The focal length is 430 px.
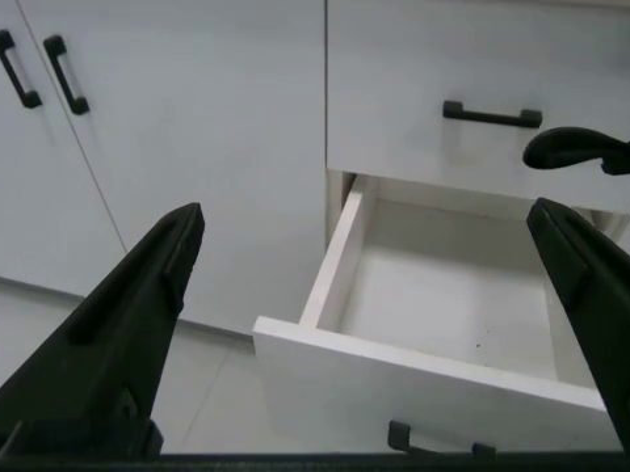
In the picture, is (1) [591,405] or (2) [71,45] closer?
(1) [591,405]

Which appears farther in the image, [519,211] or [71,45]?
[519,211]

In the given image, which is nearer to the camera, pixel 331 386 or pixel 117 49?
pixel 331 386

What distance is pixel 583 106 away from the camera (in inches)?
17.12

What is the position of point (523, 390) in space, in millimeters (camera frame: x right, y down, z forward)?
(169, 125, 336)

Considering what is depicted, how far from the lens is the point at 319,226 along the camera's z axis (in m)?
0.633

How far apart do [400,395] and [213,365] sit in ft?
2.058

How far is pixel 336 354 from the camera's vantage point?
36.8cm

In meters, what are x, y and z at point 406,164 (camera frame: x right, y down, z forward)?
(0.114, -0.089, 0.533)

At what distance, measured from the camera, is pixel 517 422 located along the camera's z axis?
14.03 inches

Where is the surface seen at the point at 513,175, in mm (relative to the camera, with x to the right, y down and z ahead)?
(238, -73, 502)

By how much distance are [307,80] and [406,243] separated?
0.326 meters

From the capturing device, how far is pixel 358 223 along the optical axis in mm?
607

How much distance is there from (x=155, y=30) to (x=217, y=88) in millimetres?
92

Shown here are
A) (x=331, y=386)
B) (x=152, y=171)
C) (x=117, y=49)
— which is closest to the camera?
(x=331, y=386)

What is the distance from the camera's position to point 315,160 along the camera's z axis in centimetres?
56.7

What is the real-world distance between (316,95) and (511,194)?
26.6 cm

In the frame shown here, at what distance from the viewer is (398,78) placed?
471 mm

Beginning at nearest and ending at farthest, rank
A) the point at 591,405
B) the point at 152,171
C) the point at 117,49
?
the point at 591,405 → the point at 117,49 → the point at 152,171

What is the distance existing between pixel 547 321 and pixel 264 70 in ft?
1.663

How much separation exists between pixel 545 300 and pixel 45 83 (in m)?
0.779

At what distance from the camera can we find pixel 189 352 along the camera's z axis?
3.098ft

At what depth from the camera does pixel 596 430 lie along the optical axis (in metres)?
0.335
